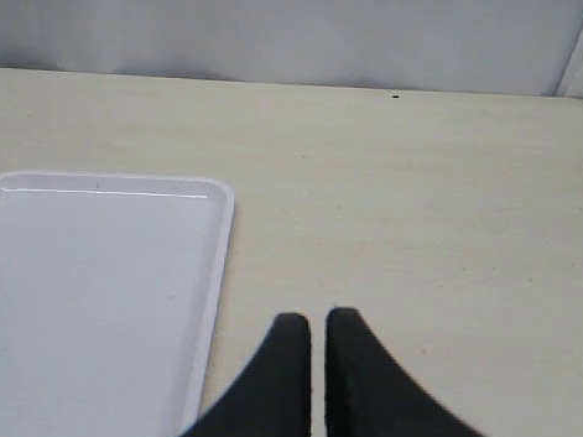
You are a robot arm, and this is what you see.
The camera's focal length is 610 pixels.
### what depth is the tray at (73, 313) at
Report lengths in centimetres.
37.7cm

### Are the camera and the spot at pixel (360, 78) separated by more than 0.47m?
yes

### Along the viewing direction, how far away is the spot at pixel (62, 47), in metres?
0.631m

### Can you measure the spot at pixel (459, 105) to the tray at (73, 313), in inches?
16.8in

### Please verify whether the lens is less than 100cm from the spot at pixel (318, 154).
yes

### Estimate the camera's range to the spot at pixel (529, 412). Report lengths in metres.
0.331m

